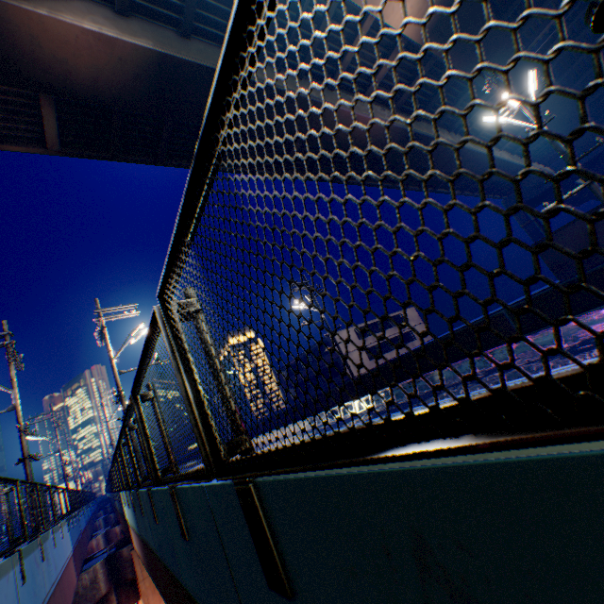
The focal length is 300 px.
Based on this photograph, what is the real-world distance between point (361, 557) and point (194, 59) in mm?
13037

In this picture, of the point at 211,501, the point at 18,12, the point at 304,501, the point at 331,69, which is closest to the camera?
the point at 304,501

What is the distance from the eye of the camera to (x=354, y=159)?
65.3ft

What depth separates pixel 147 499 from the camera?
6.03 metres

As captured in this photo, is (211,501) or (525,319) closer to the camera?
(211,501)

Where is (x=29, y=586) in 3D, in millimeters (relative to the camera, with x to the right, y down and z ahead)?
(-5335, 5576, 5918)

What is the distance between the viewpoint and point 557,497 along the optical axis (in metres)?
0.57

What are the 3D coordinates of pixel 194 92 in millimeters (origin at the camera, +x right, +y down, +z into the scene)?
(-3780, -7376, 10656)

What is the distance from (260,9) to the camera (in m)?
0.80

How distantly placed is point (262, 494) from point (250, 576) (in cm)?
89

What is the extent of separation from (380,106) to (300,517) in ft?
66.3

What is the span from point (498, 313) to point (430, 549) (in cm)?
1532

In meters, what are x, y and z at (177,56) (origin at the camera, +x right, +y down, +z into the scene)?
(-3.91, -7.75, 9.52)

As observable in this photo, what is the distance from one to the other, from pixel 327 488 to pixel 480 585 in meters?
0.53

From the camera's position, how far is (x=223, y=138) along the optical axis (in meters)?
1.05

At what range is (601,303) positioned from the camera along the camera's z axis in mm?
10922

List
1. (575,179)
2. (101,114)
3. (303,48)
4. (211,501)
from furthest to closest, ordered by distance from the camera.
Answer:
(575,179) > (303,48) > (101,114) > (211,501)

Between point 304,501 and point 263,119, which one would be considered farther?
point 263,119

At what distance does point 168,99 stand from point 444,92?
16510 mm

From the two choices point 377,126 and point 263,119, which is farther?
point 377,126

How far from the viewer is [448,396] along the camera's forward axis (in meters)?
8.33

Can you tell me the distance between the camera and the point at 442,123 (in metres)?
20.3

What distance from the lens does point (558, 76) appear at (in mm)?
21656
